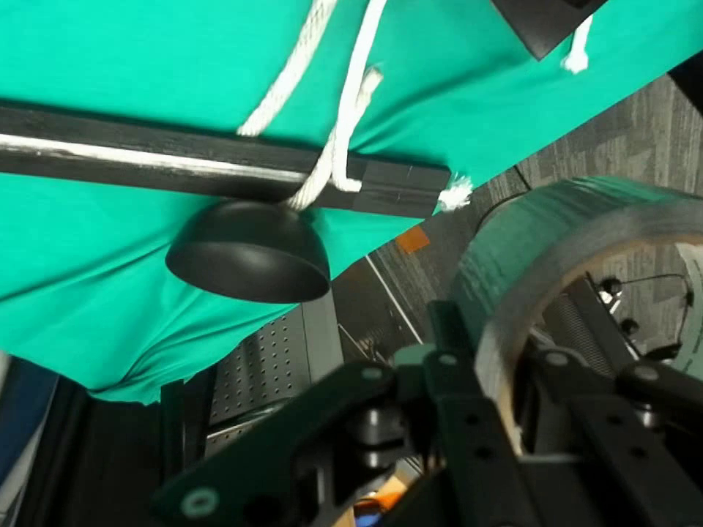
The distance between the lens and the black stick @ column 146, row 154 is 50.3 centimeters.
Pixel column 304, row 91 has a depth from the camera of 50.8 centimeters.
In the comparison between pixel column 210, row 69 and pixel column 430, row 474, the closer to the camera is pixel column 430, row 474.
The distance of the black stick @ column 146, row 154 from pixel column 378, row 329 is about 179.3 centimeters.
